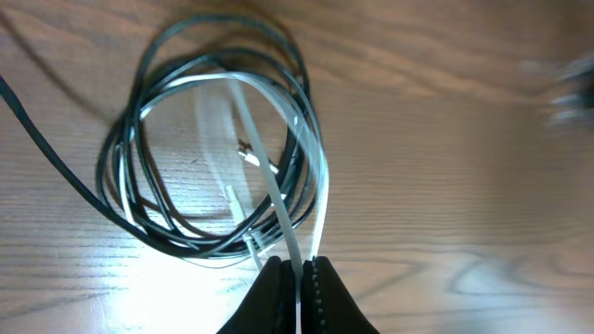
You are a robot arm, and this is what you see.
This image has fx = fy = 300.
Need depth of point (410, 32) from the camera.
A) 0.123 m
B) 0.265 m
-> B
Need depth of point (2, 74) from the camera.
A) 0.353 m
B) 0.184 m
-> B
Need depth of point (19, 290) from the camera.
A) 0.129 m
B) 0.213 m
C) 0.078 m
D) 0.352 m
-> B
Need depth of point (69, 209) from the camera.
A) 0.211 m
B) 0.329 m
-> A
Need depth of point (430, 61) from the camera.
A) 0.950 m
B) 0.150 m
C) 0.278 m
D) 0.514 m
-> C
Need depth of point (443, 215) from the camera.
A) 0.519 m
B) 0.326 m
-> B
